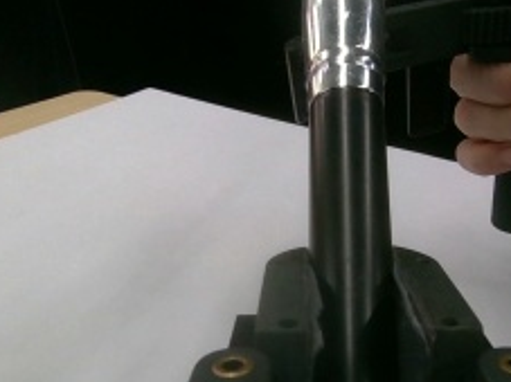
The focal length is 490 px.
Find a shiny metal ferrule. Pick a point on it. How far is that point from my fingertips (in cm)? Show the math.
Where the fingertips would meet: at (344, 290), depth ≈ 11.4 cm
Shiny metal ferrule: at (356, 48), depth ≈ 9.0 cm
Forward = object depth − fingertip depth = 9.0 − 11.4 = -2.4 cm
Right of the fingertips ≈ 0.0 cm
Down from the fingertips ≈ -4.6 cm
Distance = √(forward² + right² + down²) = √((-2.4)² + 0.0² + (-4.6)²) = 5.2 cm
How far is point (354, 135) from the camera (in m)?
0.087
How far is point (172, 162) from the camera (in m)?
0.440
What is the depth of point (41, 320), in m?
0.258
